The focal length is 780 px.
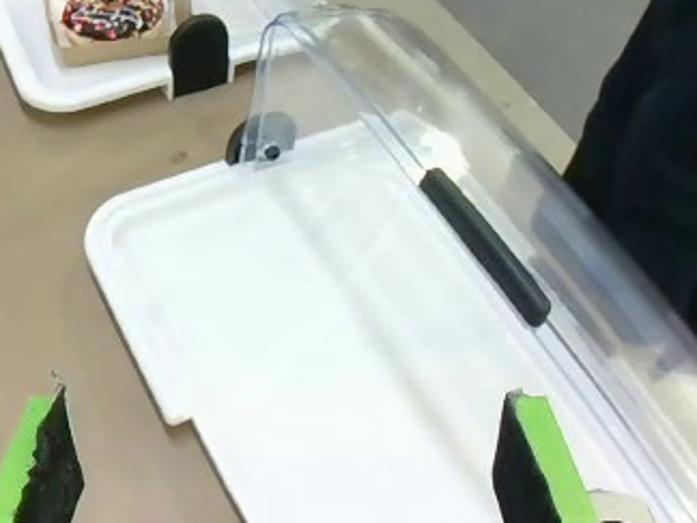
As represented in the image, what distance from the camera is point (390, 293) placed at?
0.564m

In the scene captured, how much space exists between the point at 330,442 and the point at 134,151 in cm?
28.8

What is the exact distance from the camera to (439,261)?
1.955 feet

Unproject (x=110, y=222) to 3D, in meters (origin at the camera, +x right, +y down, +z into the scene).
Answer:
(-0.170, -0.027, 0.539)

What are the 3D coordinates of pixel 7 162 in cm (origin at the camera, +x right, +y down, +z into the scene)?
(-27.4, -7.8, 58.3)

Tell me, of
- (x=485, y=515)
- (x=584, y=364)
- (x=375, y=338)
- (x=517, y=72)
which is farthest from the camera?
(x=517, y=72)

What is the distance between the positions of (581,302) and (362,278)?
0.736 ft

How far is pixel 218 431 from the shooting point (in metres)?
0.478

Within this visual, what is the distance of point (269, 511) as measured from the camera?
459 mm

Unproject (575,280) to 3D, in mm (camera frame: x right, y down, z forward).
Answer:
(112, 11, 375)

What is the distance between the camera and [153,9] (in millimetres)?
659

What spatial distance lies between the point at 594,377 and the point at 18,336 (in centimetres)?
37.4

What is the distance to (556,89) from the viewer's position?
2168mm

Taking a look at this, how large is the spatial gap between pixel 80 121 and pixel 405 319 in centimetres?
31.6

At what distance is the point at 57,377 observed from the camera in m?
0.491

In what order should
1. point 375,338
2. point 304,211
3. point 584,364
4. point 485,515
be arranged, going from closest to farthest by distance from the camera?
point 584,364 → point 485,515 → point 375,338 → point 304,211

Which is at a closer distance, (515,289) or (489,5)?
(515,289)

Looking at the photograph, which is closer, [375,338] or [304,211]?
[375,338]

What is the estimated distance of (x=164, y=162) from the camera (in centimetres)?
61.3

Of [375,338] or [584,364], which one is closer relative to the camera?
[584,364]

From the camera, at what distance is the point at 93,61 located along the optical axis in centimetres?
63.8

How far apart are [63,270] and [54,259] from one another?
1.3 cm

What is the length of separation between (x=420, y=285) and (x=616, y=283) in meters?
0.212
